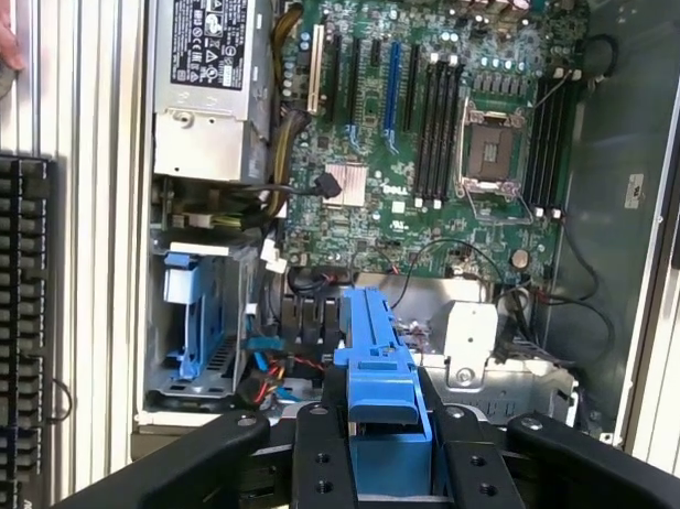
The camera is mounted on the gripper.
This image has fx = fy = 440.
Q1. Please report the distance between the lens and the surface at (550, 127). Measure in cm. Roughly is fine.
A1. 48 centimetres, roughly.

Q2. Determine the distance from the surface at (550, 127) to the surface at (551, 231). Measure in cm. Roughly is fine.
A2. The distance is about 12 centimetres.

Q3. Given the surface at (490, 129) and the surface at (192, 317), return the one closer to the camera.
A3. The surface at (192, 317) is nearer the lens.

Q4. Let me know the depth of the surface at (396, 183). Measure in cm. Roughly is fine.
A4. Its depth is about 48 centimetres.

